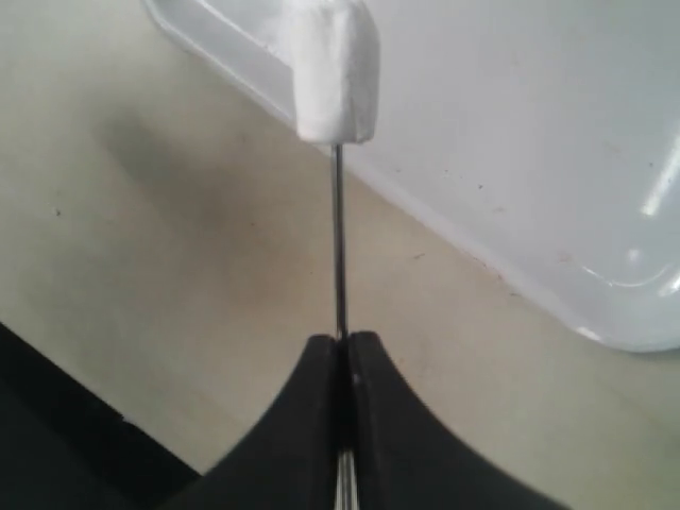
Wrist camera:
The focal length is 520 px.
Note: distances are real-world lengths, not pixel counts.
Judging from the image, how far is the spot at column 549, row 353 from the spot at column 313, row 91? A rough figure will do.
6 inches
Depth-wise, which is further back, the spot at column 313, row 91 or the spot at column 580, row 189?
the spot at column 580, row 189
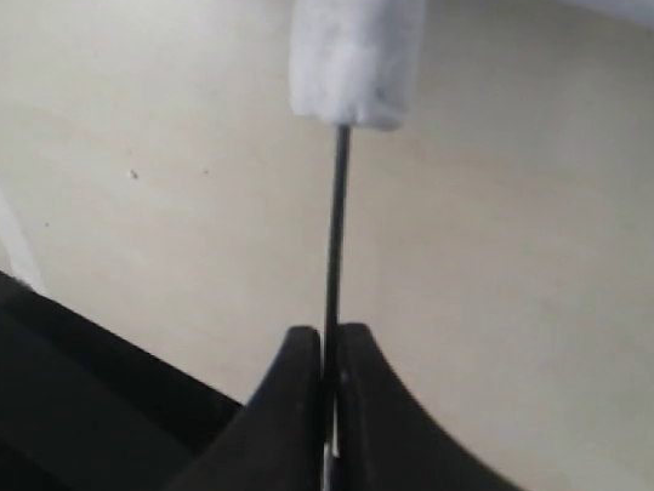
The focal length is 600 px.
Judging from the image, how far is the spot at column 280, row 64 from the spot at column 235, row 331? A rough figure will do.
4 inches
Depth-wise, which is further back, the spot at column 525, row 332 or the spot at column 235, row 331?
the spot at column 235, row 331
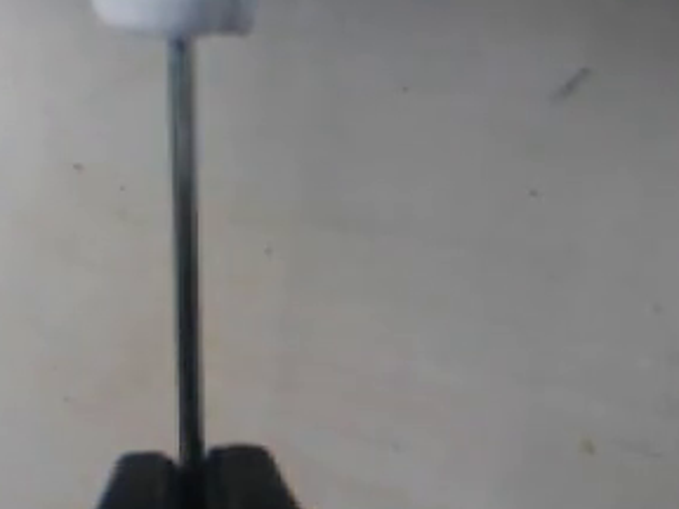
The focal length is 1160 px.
Judging from the image, how far is the spot at column 420, row 392 from the spot at column 22, row 408? A rough figure will do.
3 inches
